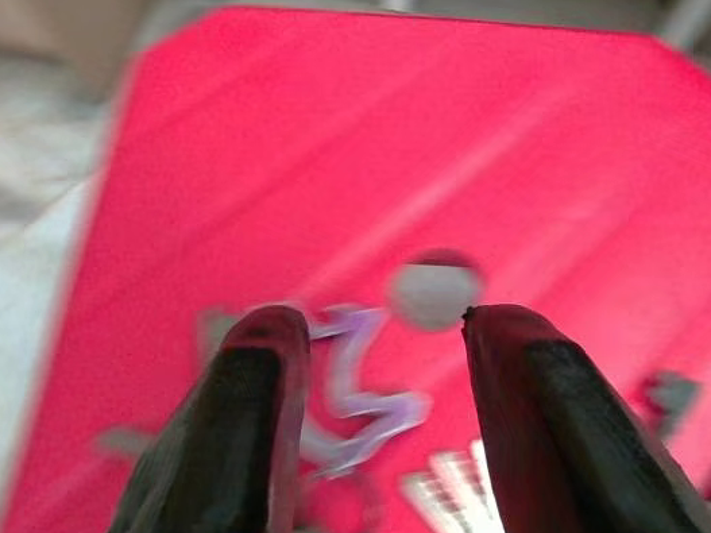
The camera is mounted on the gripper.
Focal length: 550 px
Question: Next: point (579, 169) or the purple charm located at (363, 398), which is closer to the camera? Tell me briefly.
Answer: The purple charm located at (363, 398), it seems.

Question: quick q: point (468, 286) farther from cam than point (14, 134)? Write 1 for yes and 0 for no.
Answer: 0

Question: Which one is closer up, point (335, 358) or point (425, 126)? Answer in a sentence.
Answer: I'd say point (335, 358).

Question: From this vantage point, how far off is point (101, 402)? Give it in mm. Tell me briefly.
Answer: Estimated at 171 mm.

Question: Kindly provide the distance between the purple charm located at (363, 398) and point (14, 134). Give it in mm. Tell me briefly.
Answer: Roughly 793 mm.

